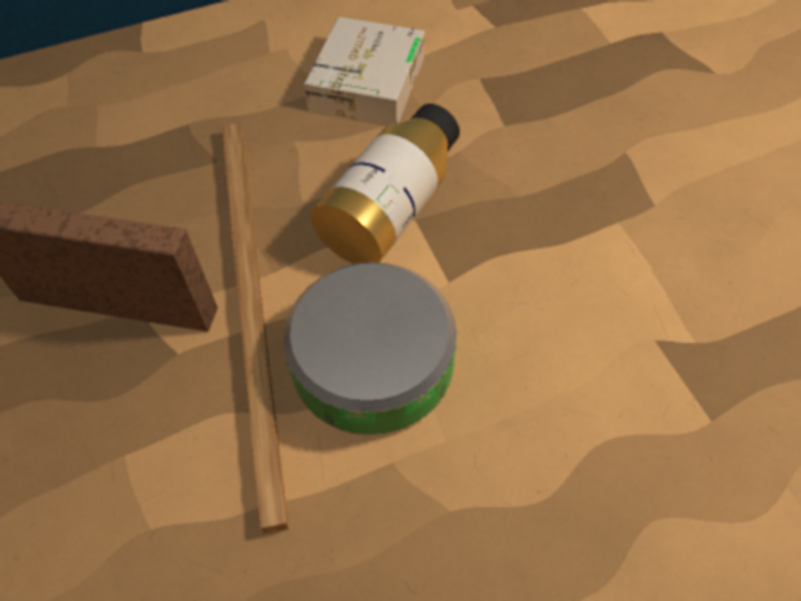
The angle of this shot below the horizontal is 57°.
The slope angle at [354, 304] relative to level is 0°.
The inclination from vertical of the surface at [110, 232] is 90°.
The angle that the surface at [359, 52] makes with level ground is 0°.
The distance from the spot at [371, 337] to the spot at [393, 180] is 9 centimeters.
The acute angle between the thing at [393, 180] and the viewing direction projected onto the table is 33°.
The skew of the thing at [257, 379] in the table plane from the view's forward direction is 10°.
